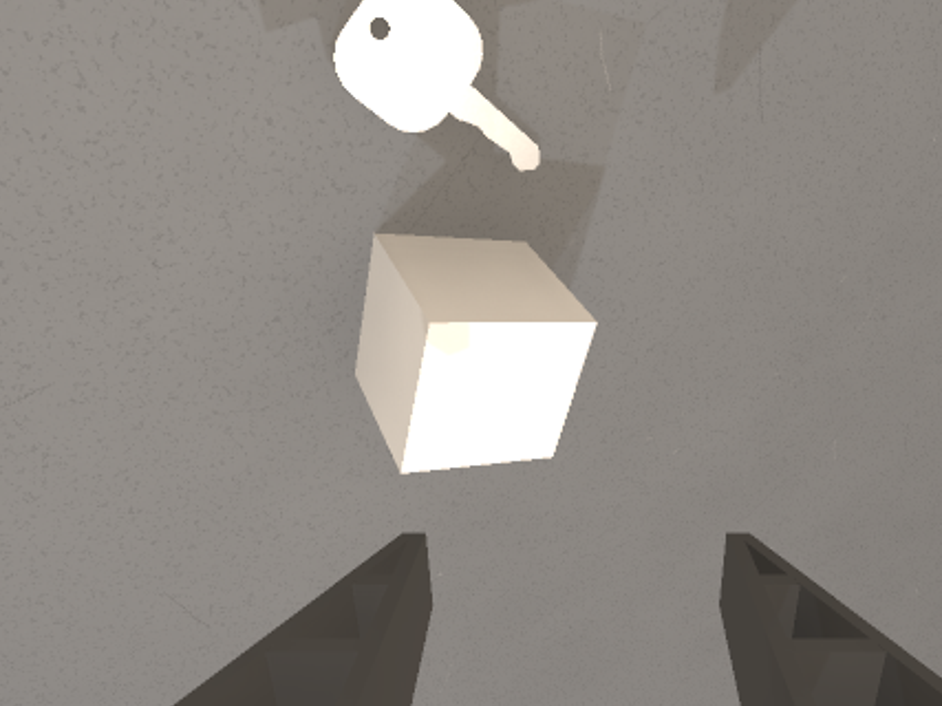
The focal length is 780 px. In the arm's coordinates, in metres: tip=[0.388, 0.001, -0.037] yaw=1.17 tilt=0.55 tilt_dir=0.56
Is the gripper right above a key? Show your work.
Key: pixel (420, 60)
Where the gripper would land: (465, 388)
Error right in the picture ≈ 0.009 m, after correcting for the viewing angle (in raw pixels, the point is left of the landing spot)
Error up in the picture ≈ 0.055 m
Picture right, in the arm's axes = (cos(yaw), sin(yaw)) = (cos(1.17), sin(1.17)) = (0.390, 0.921)
Picture up, in the arm's axes = (-sin(yaw), cos(yaw)) = (-0.921, 0.390)
Move = error right × picture right + error up × picture up = 0.009 × (0.390, 0.921) + 0.055 × (-0.921, 0.390) = (-0.047, 0.030) m
Goal = tip + move = (0.388, 0.001) + (-0.047, 0.030) = (0.341, 0.031) m
Length of the move = √((-0.047)² + 0.030²) = 0.056 m
Lined up (within 0.02 m)? 0.056 ≥ 0.02, so no
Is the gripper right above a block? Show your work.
Block: pixel (468, 351)
Where the gripper would land: (465, 388)
Error right in the picture ≈ 0.001 m
Error up in the picture ≈ 0.009 m
Picture right, in the arm's axes = (cos(yaw), sin(yaw)) = (cos(1.17), sin(1.17)) = (0.390, 0.921)
Picture up, in the arm's axes = (-sin(yaw), cos(yaw)) = (-0.921, 0.390)
Move = error right × picture right + error up × picture up = 0.001 × (0.390, 0.921) + 0.009 × (-0.921, 0.390) = (-0.008, 0.004) m
Goal = tip + move = (0.388, 0.001) + (-0.008, 0.004) = (0.380, 0.005) m
Length of the move = √((-0.008)² + 0.004²) = 0.009 m
Lined up (within 0.02 m)? 0.009 < 0.02, so yes
